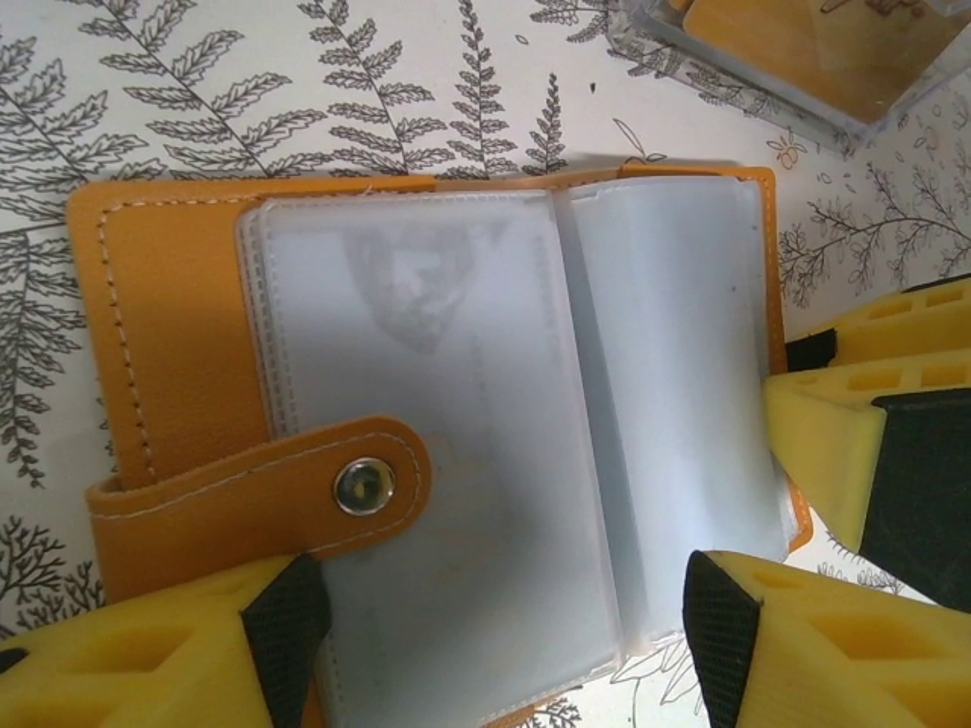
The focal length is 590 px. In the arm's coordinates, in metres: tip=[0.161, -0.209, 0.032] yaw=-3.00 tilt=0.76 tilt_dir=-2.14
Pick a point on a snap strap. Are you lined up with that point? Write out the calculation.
Snap strap: at (258, 501)
Where the gripper would land if lowered straight down: (468, 567)
Offset right in the image: about -0.035 m
Offset up in the image: about 0.014 m
Image right, in the arm's axes = (cos(yaw), sin(yaw)) = (cos(-3.00), sin(-3.00)) = (-0.990, -0.141)
Image up, in the arm's axes = (-sin(yaw), cos(yaw)) = (0.141, -0.990)
Move = offset right * image right + offset up * image up = -0.035 * (-0.990, -0.141) + 0.014 * (0.141, -0.990) = (0.037, -0.009) m
Goal = tip + move = (0.161, -0.209) + (0.037, -0.009) = (0.198, -0.218) m
Distance to move = sqrt(0.037^2 + (-0.009)^2) = 0.038 m
Lined up (within 0.02 m)? 0.038 >= 0.02, so no
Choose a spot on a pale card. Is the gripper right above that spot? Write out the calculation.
Pale card: at (417, 296)
Where the gripper would land if lowered straight down: (468, 567)
Offset right in the image: about -0.010 m
Offset up in the image: about 0.047 m
Image right, in the arm's axes = (cos(yaw), sin(yaw)) = (cos(-3.00), sin(-3.00)) = (-0.990, -0.141)
Image up, in the arm's axes = (-sin(yaw), cos(yaw)) = (0.141, -0.990)
Move = offset right * image right + offset up * image up = -0.010 * (-0.990, -0.141) + 0.047 * (0.141, -0.990) = (0.017, -0.045) m
Goal = tip + move = (0.161, -0.209) + (0.017, -0.045) = (0.178, -0.254) m
Distance to move = sqrt(0.017^2 + (-0.045)^2) = 0.048 m
Lined up (within 0.02 m)? 0.048 >= 0.02, so no
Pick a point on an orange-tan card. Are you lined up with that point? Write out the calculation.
Orange-tan card: at (820, 46)
Where the gripper would land if lowered straight down: (468, 567)
Offset right in the image: about 0.100 m
Offset up in the image: about 0.123 m
Image right, in the arm's axes = (cos(yaw), sin(yaw)) = (cos(-3.00), sin(-3.00)) = (-0.990, -0.141)
Image up, in the arm's axes = (-sin(yaw), cos(yaw)) = (0.141, -0.990)
Move = offset right * image right + offset up * image up = 0.100 * (-0.990, -0.141) + 0.123 * (0.141, -0.990) = (-0.082, -0.136) m
Goal = tip + move = (0.161, -0.209) + (-0.082, -0.136) = (0.079, -0.345) m
Distance to move = sqrt((-0.082)^2 + (-0.136)^2) = 0.159 m
Lined up (within 0.02 m)? 0.159 >= 0.02, so no
